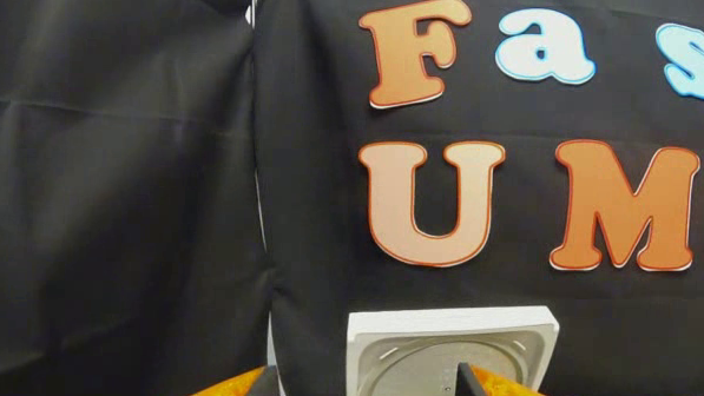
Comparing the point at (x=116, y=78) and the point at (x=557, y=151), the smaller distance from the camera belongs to the point at (x=116, y=78).
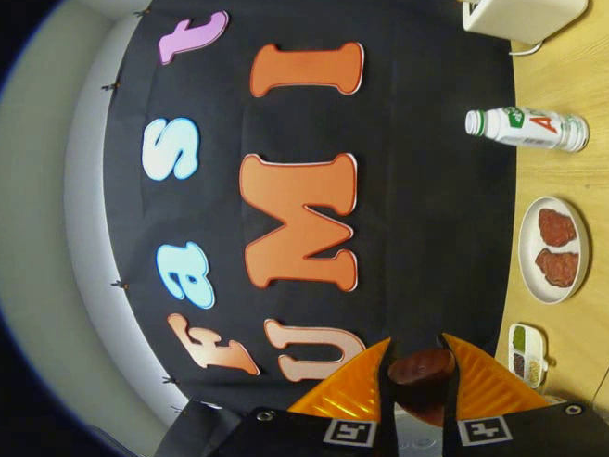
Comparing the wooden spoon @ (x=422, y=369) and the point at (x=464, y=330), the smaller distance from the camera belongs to the wooden spoon @ (x=422, y=369).
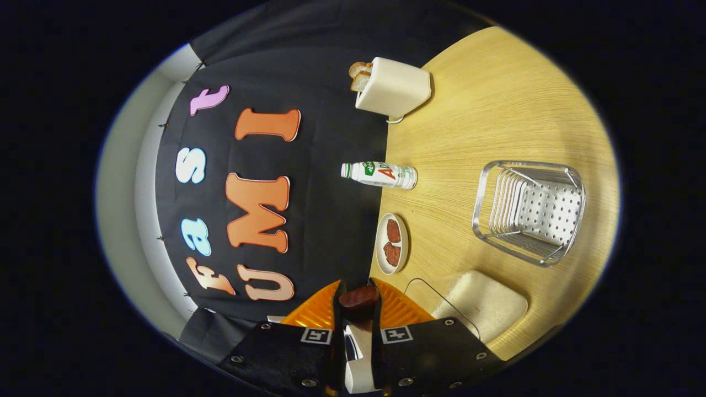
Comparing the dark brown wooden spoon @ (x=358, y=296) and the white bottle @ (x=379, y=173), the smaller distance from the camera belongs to the dark brown wooden spoon.
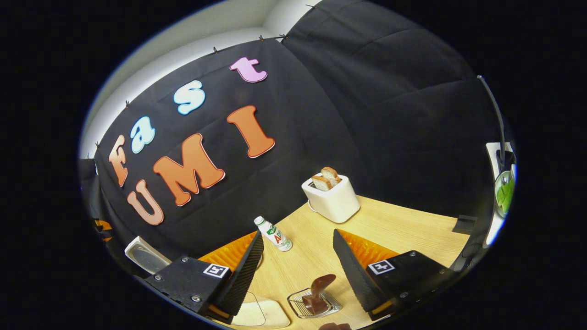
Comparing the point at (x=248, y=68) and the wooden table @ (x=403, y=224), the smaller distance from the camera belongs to the wooden table @ (x=403, y=224).
